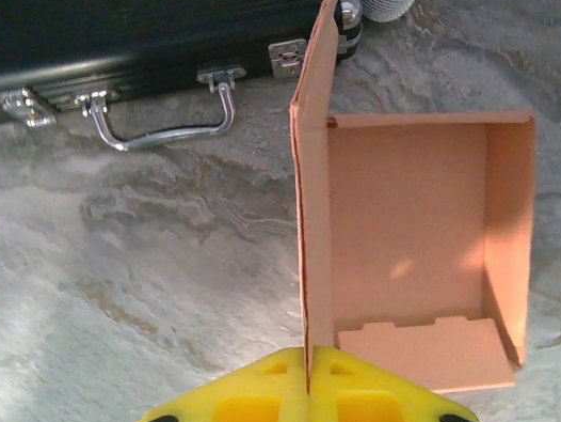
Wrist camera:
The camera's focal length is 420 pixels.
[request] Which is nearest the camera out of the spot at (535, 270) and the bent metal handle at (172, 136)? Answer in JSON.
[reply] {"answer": "spot at (535, 270)"}
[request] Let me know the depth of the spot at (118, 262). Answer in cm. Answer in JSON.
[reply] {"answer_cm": 31.2}
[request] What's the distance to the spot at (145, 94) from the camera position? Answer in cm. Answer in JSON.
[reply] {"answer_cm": 32.4}
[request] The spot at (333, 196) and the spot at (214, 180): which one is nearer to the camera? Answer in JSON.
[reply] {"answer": "spot at (333, 196)"}
